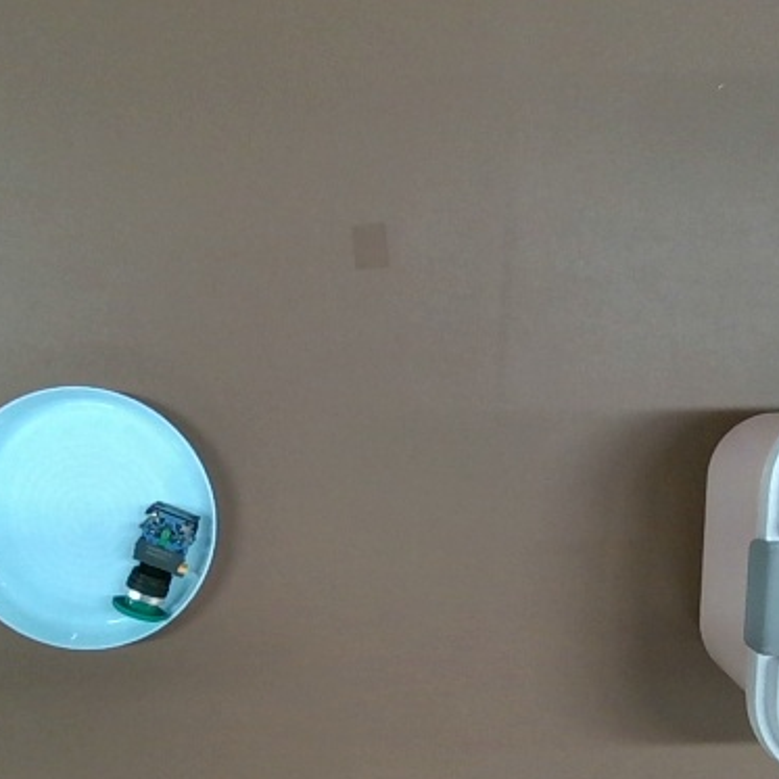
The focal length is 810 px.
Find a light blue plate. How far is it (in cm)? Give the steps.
Location: (53, 483)
Opposite edges: (80, 387), (80, 648)
Size in pixels = 648 - 387 = 261 px
Physical size ≈ 18.4 cm
Depth = focal length · physical size / size in pixels = 810 · 18.4 / 261 = 57.1 cm
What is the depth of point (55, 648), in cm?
59.0
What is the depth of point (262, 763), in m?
0.611
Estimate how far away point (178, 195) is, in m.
0.543
